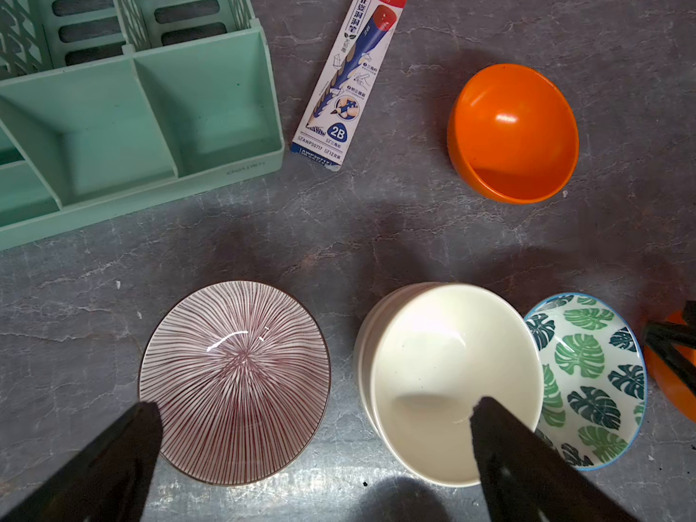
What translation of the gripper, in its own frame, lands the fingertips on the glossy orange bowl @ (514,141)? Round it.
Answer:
7 inches right / 1 inch up / 10 inches forward
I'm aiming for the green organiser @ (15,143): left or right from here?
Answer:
left
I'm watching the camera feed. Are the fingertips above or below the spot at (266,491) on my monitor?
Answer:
above
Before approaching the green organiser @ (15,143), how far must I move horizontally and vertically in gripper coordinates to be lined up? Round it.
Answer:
7 inches left / 2 inches up
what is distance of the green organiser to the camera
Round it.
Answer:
approximately 8 inches
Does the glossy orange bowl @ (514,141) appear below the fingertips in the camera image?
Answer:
no
